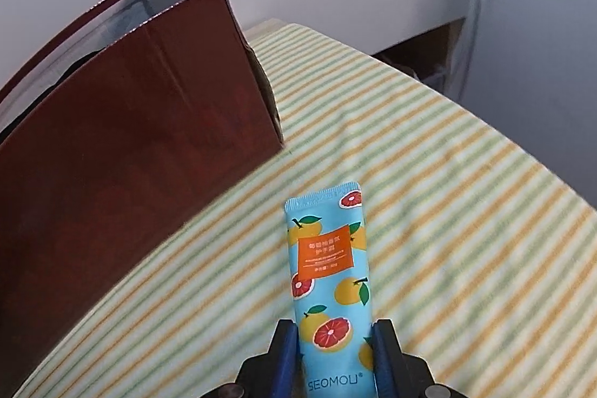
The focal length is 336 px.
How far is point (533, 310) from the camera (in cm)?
11.7
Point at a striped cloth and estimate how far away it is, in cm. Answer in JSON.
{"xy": [494, 246], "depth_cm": 13.2}
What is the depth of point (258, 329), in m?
0.132
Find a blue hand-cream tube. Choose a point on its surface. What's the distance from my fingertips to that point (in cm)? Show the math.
Where the fingertips would meet: pixel (336, 335), depth: about 12.9 cm
Blue hand-cream tube: pixel (332, 300), depth: about 11.9 cm
Ahead = object depth - fingertip depth = 11.9 - 12.9 = -1.0 cm
Right of the fingertips: about -0.2 cm
Down from the fingertips: about -1.6 cm
Straight-line distance = sqrt(ahead^2 + right^2 + down^2) = sqrt((-1.0)^2 + (-0.2)^2 + (-1.6)^2) = 1.9 cm
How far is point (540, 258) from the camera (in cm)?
12.6
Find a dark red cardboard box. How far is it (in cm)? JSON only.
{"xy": [105, 170], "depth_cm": 10.7}
